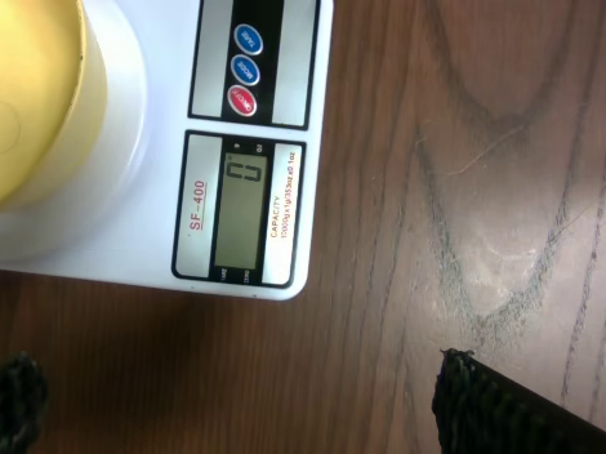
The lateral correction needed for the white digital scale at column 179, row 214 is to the left.
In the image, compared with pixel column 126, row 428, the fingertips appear higher.
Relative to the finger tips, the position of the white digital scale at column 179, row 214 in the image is higher.
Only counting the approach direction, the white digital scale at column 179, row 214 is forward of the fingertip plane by 10 centimetres.
